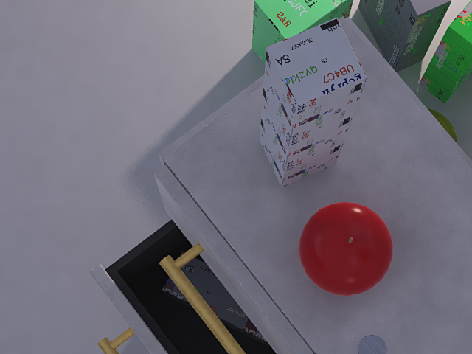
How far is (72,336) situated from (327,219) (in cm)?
58.1

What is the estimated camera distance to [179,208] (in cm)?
84.2

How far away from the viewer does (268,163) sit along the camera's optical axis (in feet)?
2.730

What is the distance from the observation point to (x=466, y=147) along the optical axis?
131.8 centimetres

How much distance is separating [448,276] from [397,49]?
0.514 m

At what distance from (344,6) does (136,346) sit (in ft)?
1.484

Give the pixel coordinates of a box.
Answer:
(309, 100)

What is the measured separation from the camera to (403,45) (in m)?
1.246

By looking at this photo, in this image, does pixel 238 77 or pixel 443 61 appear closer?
pixel 443 61

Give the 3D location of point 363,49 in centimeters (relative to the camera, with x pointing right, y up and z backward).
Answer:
(9.9, 9.9, -85.3)

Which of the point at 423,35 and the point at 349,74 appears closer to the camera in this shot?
the point at 349,74

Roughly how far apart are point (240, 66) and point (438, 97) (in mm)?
243

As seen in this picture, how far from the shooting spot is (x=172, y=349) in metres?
0.988

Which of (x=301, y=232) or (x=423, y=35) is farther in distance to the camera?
(x=423, y=35)

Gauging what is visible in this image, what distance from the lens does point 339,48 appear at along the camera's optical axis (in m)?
0.635

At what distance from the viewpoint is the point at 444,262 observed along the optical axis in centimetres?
81.4

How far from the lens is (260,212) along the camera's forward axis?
2.701 feet

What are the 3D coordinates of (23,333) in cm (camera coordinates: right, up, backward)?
(-24.5, -18.1, -126.8)
